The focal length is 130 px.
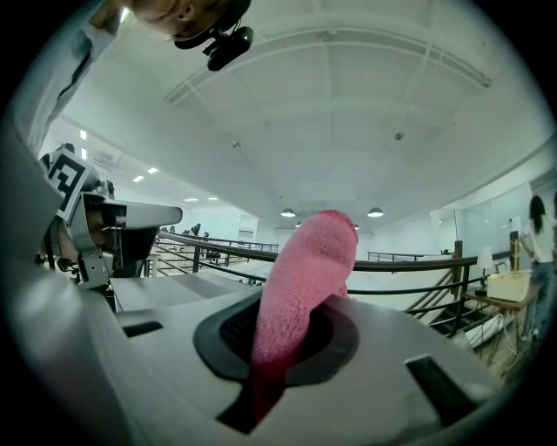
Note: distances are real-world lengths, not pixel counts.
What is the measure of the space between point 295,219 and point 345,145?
5464 mm

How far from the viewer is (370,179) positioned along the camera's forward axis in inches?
144.74

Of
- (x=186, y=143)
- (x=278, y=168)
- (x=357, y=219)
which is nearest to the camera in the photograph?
(x=186, y=143)

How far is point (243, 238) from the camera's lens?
6.395 metres

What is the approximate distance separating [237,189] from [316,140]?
9.086ft

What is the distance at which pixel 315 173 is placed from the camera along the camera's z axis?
406.7 centimetres

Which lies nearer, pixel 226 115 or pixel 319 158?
pixel 226 115

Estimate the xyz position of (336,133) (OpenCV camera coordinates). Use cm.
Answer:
(125.8, -191.5, 246.7)

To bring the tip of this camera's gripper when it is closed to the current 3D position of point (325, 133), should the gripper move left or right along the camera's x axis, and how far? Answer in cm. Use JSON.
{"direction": "right", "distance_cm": 104.0}

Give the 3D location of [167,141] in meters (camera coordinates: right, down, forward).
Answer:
(-2.275, -1.611, 1.960)

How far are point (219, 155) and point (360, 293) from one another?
388.6 centimetres

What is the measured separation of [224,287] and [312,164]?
12.448 ft

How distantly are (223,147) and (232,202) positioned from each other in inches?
69.43

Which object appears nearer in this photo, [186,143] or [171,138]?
[171,138]

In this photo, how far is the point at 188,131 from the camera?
2196mm

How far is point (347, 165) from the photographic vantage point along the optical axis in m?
3.383

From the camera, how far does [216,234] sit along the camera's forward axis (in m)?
6.472

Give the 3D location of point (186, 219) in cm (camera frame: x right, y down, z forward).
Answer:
(-562.7, -9.1, 706.5)

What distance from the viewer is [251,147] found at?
10.597 feet

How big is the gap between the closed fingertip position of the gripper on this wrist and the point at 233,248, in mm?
1154

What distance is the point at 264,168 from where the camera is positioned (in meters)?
4.134

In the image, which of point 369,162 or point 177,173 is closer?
point 177,173

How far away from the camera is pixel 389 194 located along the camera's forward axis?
4116mm

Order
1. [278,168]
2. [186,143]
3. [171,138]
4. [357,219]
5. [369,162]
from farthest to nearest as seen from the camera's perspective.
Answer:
[357,219]
[278,168]
[369,162]
[186,143]
[171,138]

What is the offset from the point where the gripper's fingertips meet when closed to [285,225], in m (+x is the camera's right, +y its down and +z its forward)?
(0.424, 0.235, 8.124)

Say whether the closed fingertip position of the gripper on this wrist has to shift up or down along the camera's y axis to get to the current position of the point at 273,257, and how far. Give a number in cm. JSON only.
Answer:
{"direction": "down", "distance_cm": 24.1}

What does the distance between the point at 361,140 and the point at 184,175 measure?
417.0 cm
